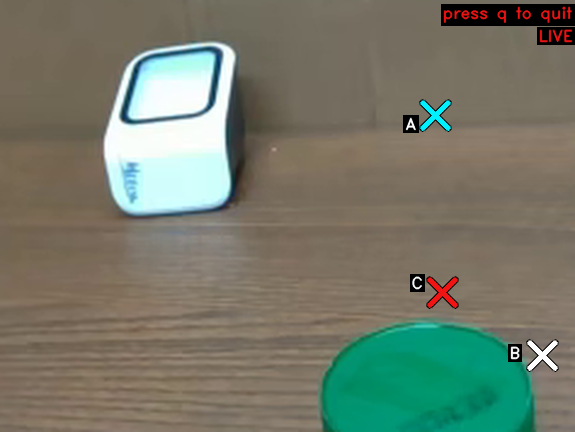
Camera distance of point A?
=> 623 mm.
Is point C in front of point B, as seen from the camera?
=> No.
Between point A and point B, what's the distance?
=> 287 mm.
